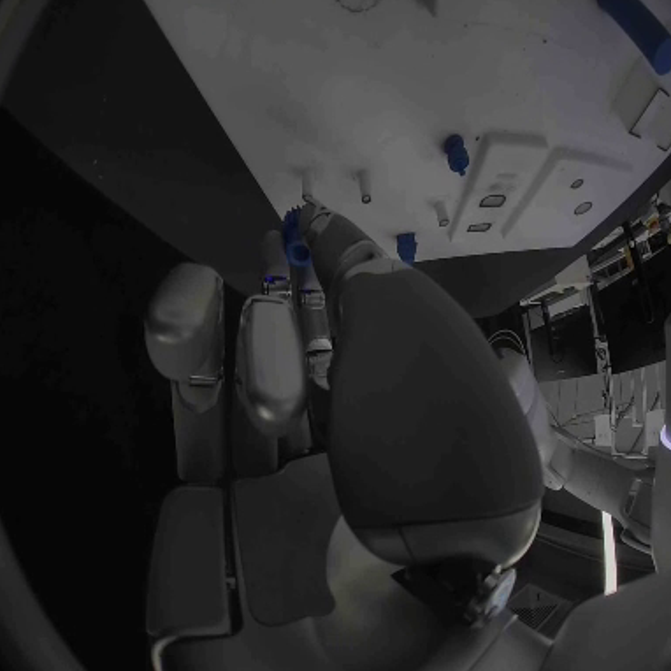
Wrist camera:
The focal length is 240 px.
Does the point at 387,106 lie farther from the camera than the point at 322,192?
Answer: no
How much farther into the scene does the point at 475,280 lie than the point at 315,111? (Unit: inches) Round it. Tell me briefly.
Answer: 10 inches.
Checking: how far is the point at 315,109 from my camera right now? (Unit: inches) Round it. Tell me briefly.
Answer: Around 4 inches.
How far away from the viewer does the point at 480,125 sit? (Unit: inches) Round it. Tell me briefly.
Answer: About 4 inches.
Compute the depth of the point at 199,164 in camera coordinates. (Unit: inches) Round it. Tell me briefly.
Answer: 5 inches, roughly.
